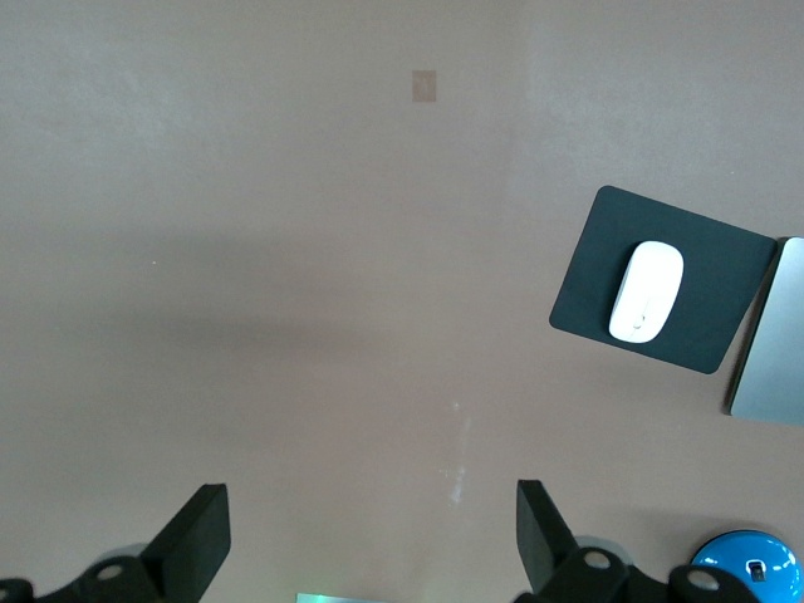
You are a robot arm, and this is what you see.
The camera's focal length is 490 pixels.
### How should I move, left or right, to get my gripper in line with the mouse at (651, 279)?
Right.

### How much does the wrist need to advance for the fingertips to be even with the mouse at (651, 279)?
Roughly 343 mm.

